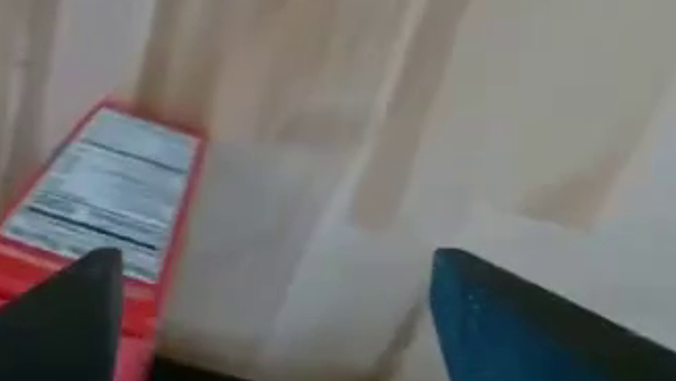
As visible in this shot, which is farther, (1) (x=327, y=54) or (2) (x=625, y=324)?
(2) (x=625, y=324)

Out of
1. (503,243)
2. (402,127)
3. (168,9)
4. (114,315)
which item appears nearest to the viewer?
(114,315)

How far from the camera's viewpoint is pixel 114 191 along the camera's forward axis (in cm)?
17.4

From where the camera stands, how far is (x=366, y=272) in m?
0.265

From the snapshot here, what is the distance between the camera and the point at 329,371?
0.282 meters

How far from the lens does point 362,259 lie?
262 mm

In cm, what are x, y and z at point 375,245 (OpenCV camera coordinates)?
(1.3, 2.1, 26.0)

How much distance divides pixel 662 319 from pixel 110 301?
0.811 feet

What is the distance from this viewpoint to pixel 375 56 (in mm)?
231

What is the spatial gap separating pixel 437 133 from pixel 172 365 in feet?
0.460

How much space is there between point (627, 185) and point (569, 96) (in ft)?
0.136

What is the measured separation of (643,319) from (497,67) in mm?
120

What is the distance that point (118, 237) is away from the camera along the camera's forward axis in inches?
6.07

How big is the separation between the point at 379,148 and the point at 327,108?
24 millimetres

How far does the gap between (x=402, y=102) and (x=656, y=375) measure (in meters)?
0.172

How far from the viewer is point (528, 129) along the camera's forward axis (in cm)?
24.6

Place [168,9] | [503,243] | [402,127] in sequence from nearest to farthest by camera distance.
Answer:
[168,9] < [402,127] < [503,243]

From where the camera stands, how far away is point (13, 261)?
0.442 feet

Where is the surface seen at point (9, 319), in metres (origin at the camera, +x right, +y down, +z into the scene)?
(-0.037, 0.015, 0.071)

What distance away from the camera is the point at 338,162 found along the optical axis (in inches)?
9.65

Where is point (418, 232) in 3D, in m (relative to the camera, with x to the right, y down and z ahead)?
(0.029, 0.016, 0.260)

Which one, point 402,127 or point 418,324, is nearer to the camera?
point 402,127

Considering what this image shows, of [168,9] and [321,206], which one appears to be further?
[321,206]
